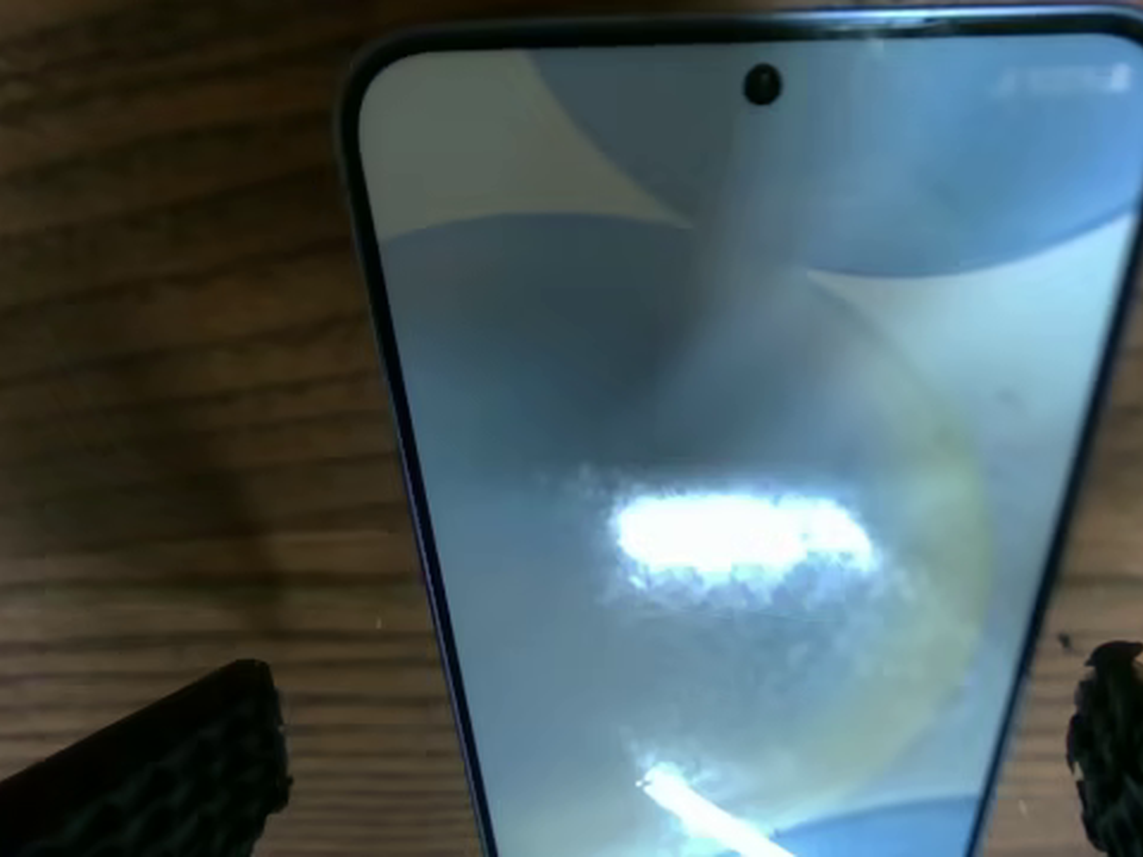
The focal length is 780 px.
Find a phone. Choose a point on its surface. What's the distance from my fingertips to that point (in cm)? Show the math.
Where the fingertips would meet: at (650, 704), depth ≈ 9.5 cm
Phone: at (753, 236), depth ≈ 7.5 cm
Ahead = object depth - fingertip depth = 7.5 - 9.5 = -2.0 cm
Right of the fingertips ≈ 1.0 cm
Down from the fingertips ≈ -5.2 cm
Straight-line distance = √(ahead² + right² + down²) = √((-2.0)² + 1.0² + (-5.2)²) = 5.7 cm
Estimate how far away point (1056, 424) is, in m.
0.087
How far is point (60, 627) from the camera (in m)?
0.104
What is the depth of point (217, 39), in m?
0.071
